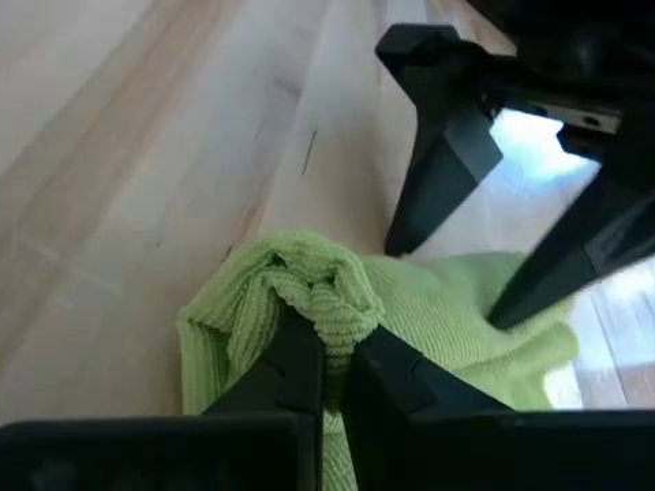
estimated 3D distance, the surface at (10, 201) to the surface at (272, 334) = 0.073 meters
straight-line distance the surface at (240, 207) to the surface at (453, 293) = 0.075 meters
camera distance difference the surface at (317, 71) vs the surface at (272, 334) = 0.127 meters
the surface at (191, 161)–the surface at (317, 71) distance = 0.112 meters
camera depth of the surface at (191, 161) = 0.147 meters
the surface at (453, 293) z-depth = 0.146 meters
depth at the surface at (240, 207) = 0.149 meters
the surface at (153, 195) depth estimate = 0.130 meters
